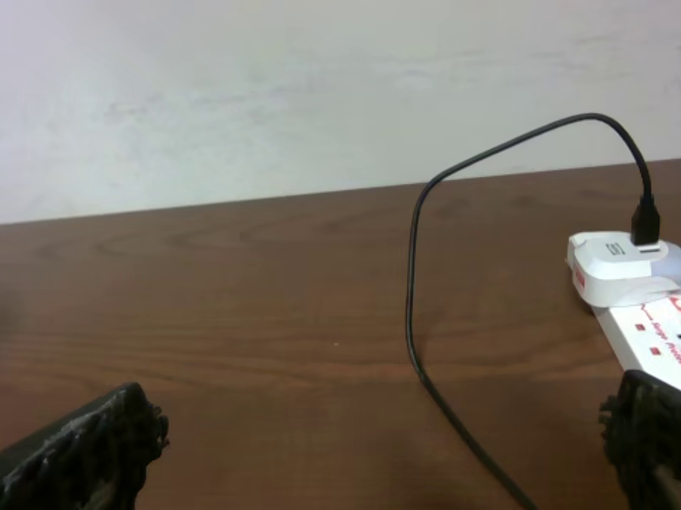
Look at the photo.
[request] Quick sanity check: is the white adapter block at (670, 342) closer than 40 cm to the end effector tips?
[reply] Yes.
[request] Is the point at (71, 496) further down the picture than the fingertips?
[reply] Yes.
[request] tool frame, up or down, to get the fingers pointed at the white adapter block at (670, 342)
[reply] Down.
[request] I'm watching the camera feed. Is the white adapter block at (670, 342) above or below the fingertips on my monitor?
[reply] Above.
